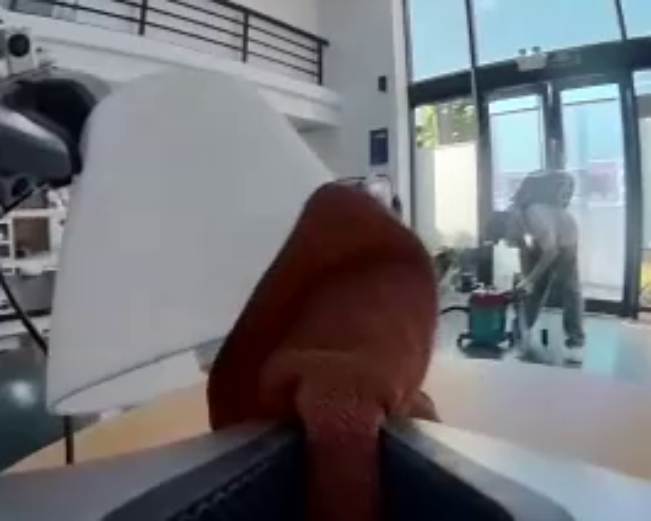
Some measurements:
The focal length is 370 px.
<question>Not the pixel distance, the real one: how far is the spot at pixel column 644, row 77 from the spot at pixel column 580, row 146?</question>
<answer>approximately 0.88m</answer>
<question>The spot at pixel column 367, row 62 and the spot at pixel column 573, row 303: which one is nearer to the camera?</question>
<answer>the spot at pixel column 573, row 303</answer>
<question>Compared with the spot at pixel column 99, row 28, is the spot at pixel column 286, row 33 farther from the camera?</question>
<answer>yes</answer>
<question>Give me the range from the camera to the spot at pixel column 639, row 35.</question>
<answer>approximately 2.32m</answer>
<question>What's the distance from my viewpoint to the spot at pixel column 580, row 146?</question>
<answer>approximately 2.89m</answer>
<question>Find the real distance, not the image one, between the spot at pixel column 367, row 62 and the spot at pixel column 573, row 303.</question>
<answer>approximately 3.58m</answer>
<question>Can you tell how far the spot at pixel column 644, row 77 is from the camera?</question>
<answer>approximately 2.40m</answer>
